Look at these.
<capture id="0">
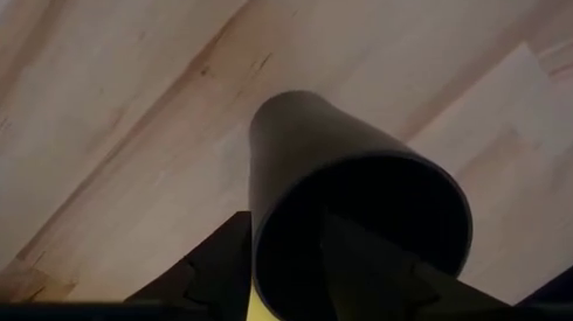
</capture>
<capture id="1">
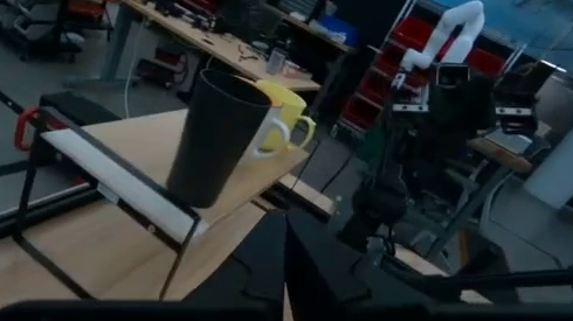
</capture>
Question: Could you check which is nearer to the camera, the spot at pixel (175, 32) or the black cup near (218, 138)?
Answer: The black cup near (218, 138)

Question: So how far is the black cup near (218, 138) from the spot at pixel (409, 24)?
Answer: 4121 millimetres

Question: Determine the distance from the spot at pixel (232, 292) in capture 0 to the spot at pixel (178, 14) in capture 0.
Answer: 184 millimetres

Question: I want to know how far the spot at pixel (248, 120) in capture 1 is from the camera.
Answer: 353 millimetres

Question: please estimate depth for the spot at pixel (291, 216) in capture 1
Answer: 102 millimetres

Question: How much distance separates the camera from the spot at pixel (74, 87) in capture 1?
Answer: 2595 millimetres

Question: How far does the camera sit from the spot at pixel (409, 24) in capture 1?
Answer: 4008 millimetres

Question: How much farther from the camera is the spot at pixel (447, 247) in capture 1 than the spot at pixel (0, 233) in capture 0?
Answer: 2695 millimetres

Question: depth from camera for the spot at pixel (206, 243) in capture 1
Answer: 581 millimetres

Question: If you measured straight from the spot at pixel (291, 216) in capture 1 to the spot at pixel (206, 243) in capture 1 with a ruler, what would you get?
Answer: 509 millimetres

